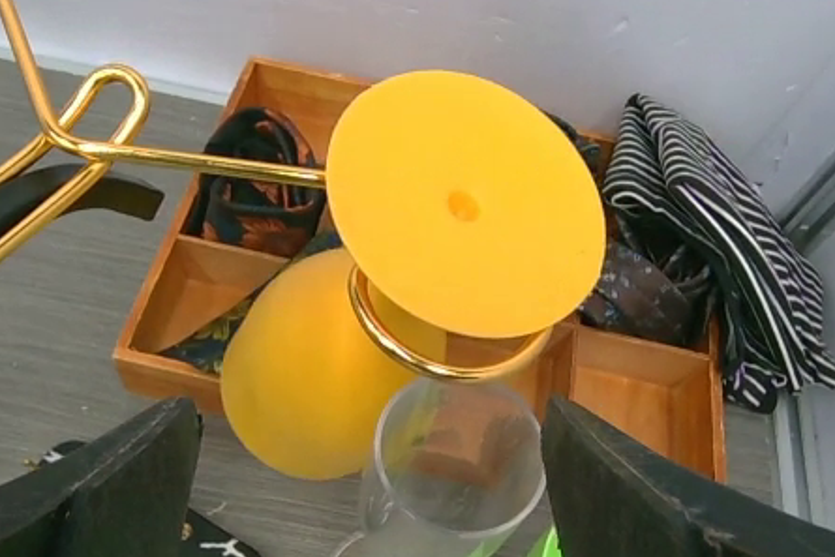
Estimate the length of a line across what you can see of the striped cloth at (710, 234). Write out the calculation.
Physical size ~ 22.6 cm
Endpoints: (628, 101), (804, 387)
Size in pixels = sqrt((804 - 628)**2 + (387 - 101)**2) = 336 px
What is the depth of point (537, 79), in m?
0.532
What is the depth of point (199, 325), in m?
0.463
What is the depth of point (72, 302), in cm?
46.9
